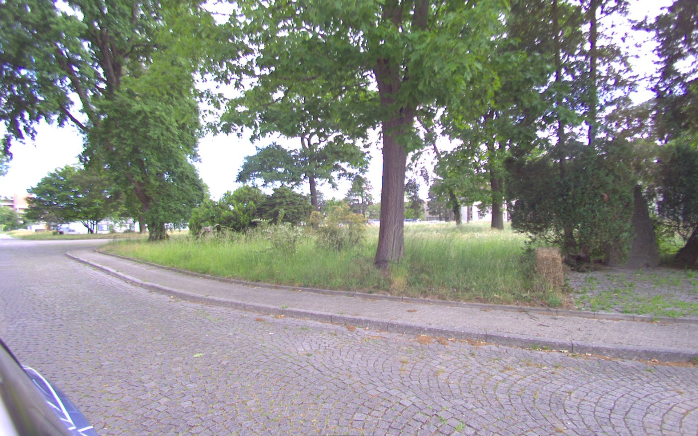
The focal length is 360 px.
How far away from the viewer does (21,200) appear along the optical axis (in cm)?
5521

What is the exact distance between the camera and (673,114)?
9.63 meters

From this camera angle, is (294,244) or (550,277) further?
(294,244)

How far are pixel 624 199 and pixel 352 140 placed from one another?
23.1 ft

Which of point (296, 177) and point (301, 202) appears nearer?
point (301, 202)

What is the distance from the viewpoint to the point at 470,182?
1282 inches

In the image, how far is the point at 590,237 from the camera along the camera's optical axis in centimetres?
886

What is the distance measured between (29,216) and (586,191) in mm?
69079

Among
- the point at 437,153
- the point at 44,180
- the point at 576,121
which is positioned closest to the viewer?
the point at 576,121

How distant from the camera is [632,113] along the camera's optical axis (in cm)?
972

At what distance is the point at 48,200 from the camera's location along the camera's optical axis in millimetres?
53796

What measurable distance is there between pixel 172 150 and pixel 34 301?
17581mm

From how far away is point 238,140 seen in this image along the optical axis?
6529mm

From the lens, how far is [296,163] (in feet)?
97.3

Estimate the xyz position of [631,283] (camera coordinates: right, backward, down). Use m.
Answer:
(5.94, -7.48, 1.35)

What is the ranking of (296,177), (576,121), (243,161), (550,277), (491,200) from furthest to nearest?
1. (491,200)
2. (243,161)
3. (296,177)
4. (576,121)
5. (550,277)

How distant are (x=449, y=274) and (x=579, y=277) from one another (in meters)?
3.71

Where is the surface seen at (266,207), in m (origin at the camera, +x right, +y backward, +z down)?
(-4.50, -21.12, -0.54)

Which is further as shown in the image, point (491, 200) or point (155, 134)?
point (491, 200)

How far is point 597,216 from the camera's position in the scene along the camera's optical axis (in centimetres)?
895

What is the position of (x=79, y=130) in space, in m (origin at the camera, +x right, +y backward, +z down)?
(-19.30, -26.49, -6.12)

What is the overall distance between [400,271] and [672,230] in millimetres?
10096

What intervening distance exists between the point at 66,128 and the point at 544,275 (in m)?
38.2
